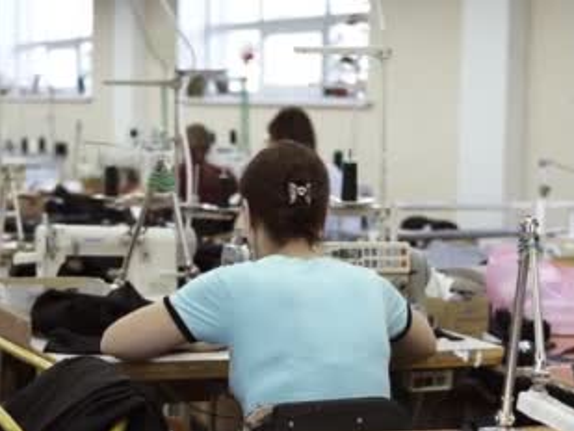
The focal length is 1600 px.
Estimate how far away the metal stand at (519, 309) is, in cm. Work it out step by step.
Edge pixels: (536, 219), (511, 428)
Physical size ≈ 31.3 cm
Size in pixels = √((536 - 511)² + (428 - 219)²) = 210 px
Distance = focal length · physical size / size in pixels = 1600 · 31.3 / 210 = 238.5 cm
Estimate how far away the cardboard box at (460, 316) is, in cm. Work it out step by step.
Edge pixels: (423, 308), (489, 317)
Physical size ≈ 16.4 cm
Size in pixels = √((489 - 423)² + (317 - 308)²) = 67 px
Distance = focal length · physical size / size in pixels = 1600 · 16.4 / 67 = 391.6 cm
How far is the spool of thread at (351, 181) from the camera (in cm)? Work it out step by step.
Edge pixels: (349, 160), (349, 202)
Physical size ≈ 11.1 cm
Size in pixels = 202 - 160 = 42 px
Distance = focal length · physical size / size in pixels = 1600 · 11.1 / 42 = 422.9 cm
